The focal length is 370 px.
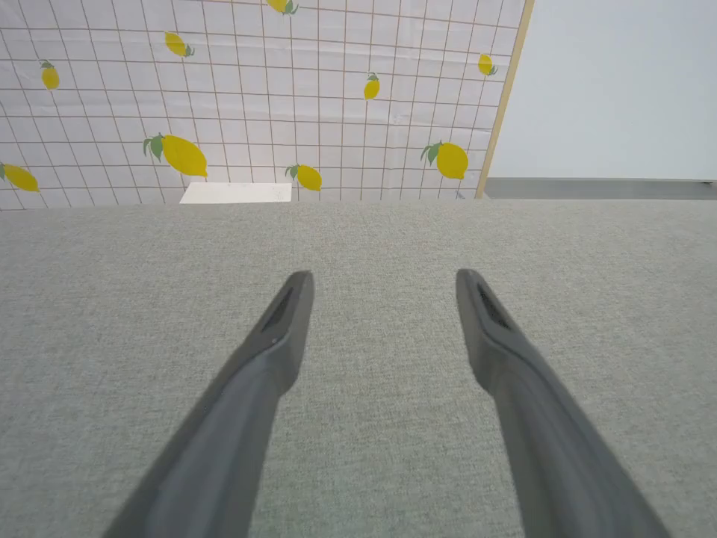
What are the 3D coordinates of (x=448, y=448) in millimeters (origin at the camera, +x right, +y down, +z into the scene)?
(36, 73, 149)

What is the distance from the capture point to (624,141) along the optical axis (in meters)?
0.989

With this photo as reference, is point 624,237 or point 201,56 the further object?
point 201,56

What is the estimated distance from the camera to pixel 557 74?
85.4 cm

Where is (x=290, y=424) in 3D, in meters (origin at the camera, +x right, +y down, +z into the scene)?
(-0.028, 0.064, 0.154)

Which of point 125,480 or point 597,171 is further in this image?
point 597,171

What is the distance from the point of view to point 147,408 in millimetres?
157

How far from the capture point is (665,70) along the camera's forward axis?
34.44 inches

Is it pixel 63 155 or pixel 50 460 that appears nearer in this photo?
pixel 50 460

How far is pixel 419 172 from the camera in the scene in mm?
794

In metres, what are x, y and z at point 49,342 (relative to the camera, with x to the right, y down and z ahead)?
(-0.152, 0.036, 0.181)

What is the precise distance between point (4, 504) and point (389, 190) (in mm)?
755

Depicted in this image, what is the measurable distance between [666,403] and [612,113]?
104.1 cm

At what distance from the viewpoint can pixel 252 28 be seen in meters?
0.594

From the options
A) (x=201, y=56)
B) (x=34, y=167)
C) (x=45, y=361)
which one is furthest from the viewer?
(x=34, y=167)

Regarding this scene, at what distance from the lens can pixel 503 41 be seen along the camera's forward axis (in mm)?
646

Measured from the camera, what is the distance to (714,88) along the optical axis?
919 millimetres

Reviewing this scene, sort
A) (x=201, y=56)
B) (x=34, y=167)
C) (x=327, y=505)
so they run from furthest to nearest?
(x=34, y=167) > (x=201, y=56) > (x=327, y=505)

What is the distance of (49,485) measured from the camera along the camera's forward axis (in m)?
0.133

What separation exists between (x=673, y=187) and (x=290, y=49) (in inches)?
48.35

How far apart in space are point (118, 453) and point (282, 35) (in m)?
0.658

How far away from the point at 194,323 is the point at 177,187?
655 mm

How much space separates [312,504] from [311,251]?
155mm
